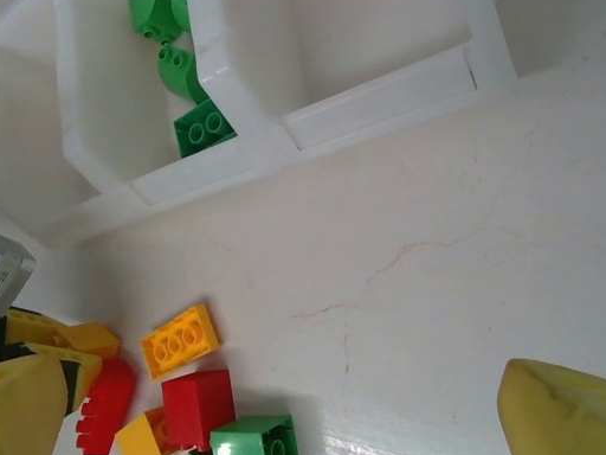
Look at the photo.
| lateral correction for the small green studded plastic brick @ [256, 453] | left |
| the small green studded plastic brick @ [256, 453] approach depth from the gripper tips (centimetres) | 10 |
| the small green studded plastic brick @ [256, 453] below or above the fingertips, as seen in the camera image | below |
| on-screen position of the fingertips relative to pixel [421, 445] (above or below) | above |
